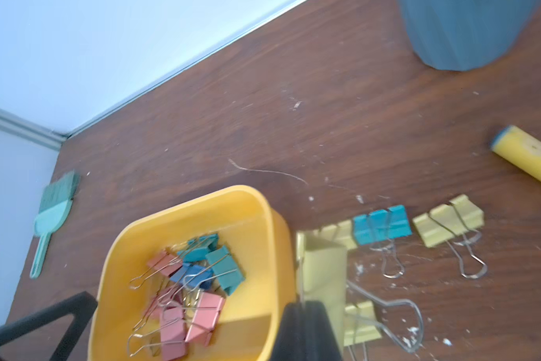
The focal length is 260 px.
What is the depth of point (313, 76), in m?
0.391
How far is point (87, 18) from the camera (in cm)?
45.9
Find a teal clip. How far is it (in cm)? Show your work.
Pixel: (224, 267)
Endpoints: (214, 250), (235, 288)
Size in the image = sqrt((235 - 214)^2 + (288 - 250)^2) = 43 px
True size ≈ 5.3 cm
Distance from the camera = focal length * true size / size in the image = 260 * 5.3 / 43 = 32.0 cm
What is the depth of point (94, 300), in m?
0.210
